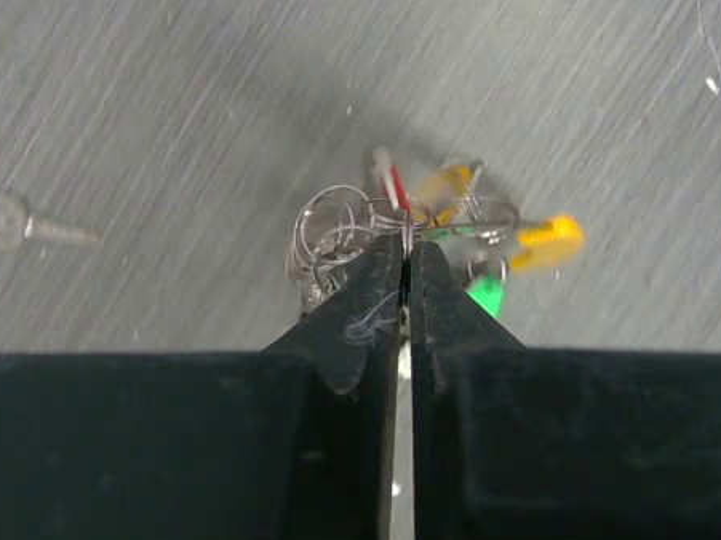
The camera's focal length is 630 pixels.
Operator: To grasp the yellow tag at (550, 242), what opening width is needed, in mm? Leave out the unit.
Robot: 18
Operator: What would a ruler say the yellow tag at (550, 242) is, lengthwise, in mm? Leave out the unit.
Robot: 35
